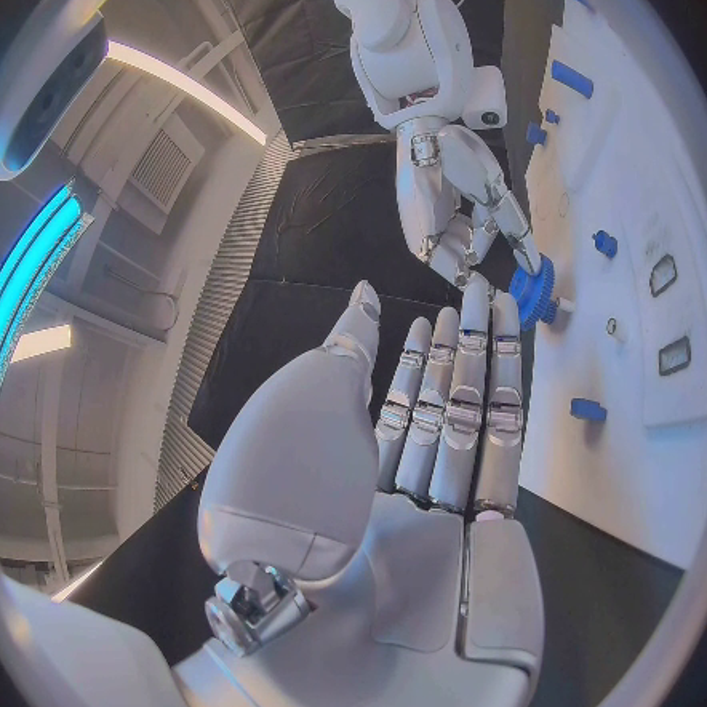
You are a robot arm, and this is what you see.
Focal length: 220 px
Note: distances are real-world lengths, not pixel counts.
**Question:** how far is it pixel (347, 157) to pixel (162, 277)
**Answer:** 163.3 cm

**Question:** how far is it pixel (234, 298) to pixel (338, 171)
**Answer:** 84.0 cm

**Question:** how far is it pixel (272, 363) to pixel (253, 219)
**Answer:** 89.6 cm

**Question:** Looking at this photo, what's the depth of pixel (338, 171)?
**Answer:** 106.4 cm

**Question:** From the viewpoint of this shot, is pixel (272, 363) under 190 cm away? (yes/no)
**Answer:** Yes

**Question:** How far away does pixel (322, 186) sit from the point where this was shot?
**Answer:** 107.6 cm

